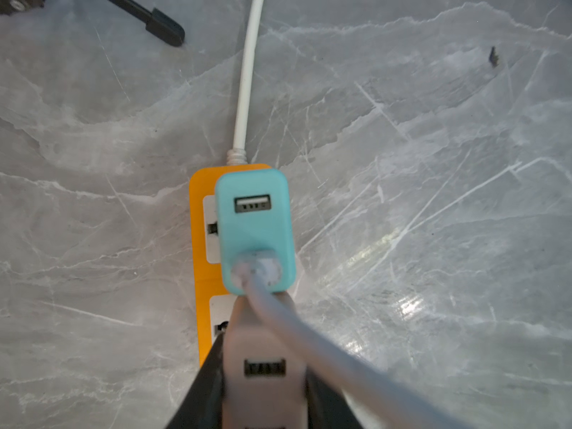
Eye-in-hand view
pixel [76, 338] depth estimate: 15 centimetres
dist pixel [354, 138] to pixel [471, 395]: 17 centimetres
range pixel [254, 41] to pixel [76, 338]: 22 centimetres
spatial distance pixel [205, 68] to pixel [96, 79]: 7 centimetres
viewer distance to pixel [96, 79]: 15 centimetres
